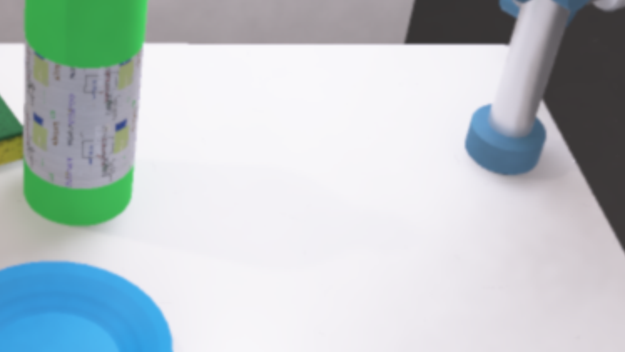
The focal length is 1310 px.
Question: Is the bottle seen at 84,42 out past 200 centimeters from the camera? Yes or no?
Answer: No.

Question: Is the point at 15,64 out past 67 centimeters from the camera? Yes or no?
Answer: Yes.

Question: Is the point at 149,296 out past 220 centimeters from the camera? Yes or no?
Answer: No.

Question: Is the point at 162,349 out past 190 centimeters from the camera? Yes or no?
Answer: No.

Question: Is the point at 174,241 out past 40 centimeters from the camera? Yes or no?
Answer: Yes.

